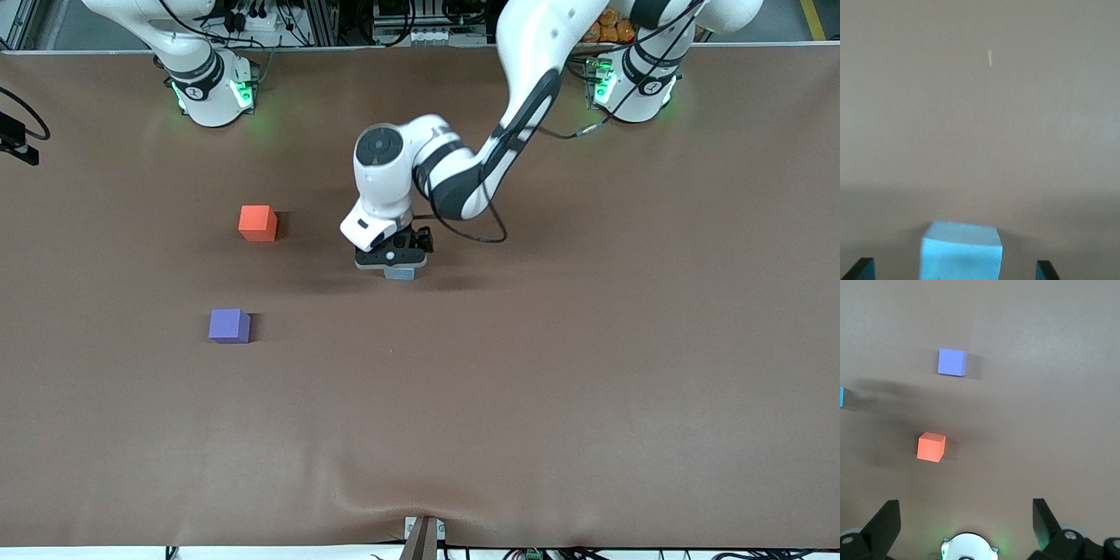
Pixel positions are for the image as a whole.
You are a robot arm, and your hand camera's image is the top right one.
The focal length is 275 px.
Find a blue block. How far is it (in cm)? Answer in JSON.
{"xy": [960, 272], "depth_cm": 18.1}
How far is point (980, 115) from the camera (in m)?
0.234
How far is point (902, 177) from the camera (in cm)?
23.6
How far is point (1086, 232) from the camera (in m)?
0.235
